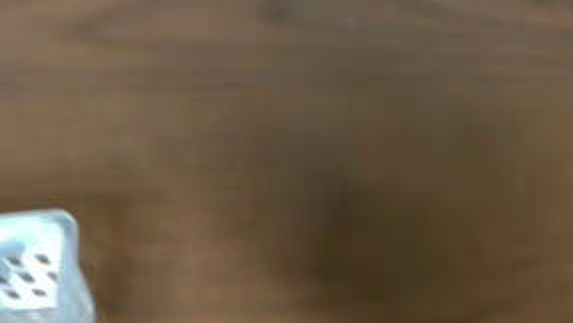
Compute the depth of point [480, 30] in camera coordinates.
(A) 865 mm
(B) 449 mm
Answer:
(B) 449 mm
How far off is point [216, 290] from whoever took this picture?
(A) 252 mm
(B) 710 mm
(C) 356 mm
(D) 502 mm
Answer:
(C) 356 mm
What is the distance between point [98, 294] and point [374, 174], measured point to point?
(A) 173 mm
(B) 281 mm
(C) 459 mm
Answer:
(A) 173 mm
Point [216, 290] is how far from point [246, 122]?
(A) 25 mm
(B) 109 mm
(C) 12 mm
(D) 53 mm
Answer:
(B) 109 mm
How far does point [100, 292] lie from the point of view of this shot?
(A) 668 mm
(B) 352 mm
(C) 98 mm
(D) 186 mm
Answer:
(B) 352 mm
